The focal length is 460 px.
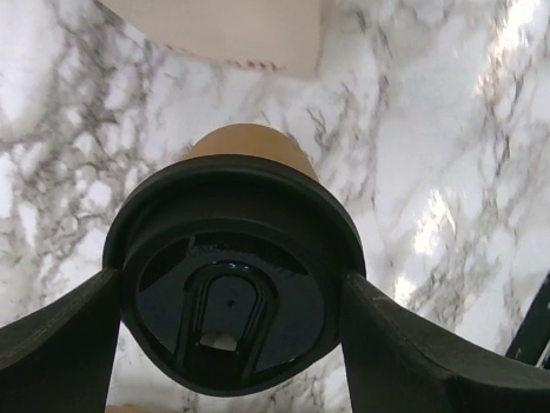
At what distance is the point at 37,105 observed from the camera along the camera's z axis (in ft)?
1.254

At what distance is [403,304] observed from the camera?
376mm

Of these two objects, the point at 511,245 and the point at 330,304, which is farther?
the point at 511,245

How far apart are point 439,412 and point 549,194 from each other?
13.33 inches

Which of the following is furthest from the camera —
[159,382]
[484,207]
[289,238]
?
[159,382]

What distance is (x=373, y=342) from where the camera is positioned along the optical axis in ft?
0.351

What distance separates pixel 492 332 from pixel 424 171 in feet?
0.464

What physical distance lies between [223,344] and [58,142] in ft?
0.990

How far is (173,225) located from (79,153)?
11.52 inches

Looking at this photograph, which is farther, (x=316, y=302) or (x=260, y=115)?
(x=260, y=115)

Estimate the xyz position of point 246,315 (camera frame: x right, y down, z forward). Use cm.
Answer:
(-0.9, 3.6, 14.9)

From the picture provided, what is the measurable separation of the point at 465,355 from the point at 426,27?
319 millimetres

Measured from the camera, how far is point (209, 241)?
0.136 metres

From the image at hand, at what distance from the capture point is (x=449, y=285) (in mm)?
371

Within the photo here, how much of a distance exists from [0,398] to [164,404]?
0.374 m

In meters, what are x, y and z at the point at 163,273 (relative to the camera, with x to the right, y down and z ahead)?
(-0.035, 0.021, 0.140)

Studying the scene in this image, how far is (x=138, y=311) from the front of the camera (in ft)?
0.482

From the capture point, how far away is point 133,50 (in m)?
0.369

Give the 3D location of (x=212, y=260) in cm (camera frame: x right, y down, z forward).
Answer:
(-1.9, 1.6, 13.9)

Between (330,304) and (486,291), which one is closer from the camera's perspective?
(330,304)

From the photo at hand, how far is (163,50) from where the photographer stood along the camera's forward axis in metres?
0.366

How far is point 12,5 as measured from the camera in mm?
373

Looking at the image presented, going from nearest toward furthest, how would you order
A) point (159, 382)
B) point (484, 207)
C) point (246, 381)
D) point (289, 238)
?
point (289, 238) < point (246, 381) < point (484, 207) < point (159, 382)
